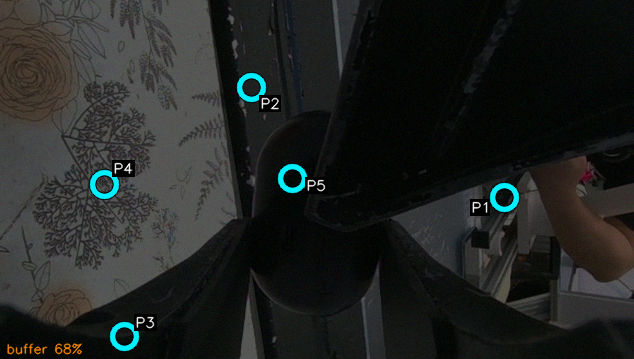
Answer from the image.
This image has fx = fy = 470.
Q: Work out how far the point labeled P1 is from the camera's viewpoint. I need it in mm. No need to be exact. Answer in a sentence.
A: The estimated depth of the point labeled P1 from the camera is 911 millimetres.
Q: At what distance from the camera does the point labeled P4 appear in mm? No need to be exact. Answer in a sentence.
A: The point labeled P4 has a depth from the camera of 218 millimetres.
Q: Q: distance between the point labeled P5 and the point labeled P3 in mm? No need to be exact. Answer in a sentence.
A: The 3D distance between the point labeled P5 and the point labeled P3 comes to 72 millimetres.
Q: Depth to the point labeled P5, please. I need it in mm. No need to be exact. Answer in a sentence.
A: From where the picture was taken, the point labeled P5 is about 121 millimetres away.
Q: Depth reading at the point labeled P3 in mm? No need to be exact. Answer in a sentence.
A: From where the picture was taken, the point labeled P3 is about 53 millimetres away.
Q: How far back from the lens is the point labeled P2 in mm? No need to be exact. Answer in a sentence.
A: The point labeled P2 lies at roughly 300 millimetres from the camera.
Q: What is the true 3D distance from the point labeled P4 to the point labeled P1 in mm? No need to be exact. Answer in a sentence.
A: The distance from the point labeled P4 to the point labeled P1 is 833 millimetres.
